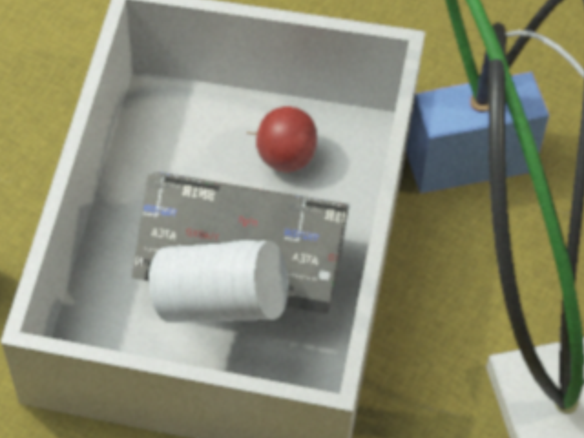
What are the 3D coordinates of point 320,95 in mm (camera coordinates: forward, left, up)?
(1599, -28, 124)

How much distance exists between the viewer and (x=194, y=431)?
139.5cm

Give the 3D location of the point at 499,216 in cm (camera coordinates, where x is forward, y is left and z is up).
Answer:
(124.3, -15.9, 0.2)

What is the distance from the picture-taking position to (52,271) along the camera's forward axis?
1.410m

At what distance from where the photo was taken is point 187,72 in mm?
1606

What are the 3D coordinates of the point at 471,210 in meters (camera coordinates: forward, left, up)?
(1.543, -0.172, 0.008)

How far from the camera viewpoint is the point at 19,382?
4.535 feet

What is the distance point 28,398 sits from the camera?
1409 mm

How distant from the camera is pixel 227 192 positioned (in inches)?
55.97

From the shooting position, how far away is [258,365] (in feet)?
4.743

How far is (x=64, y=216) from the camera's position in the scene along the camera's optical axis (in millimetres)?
1423

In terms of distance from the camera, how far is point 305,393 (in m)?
1.303

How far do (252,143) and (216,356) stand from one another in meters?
0.241
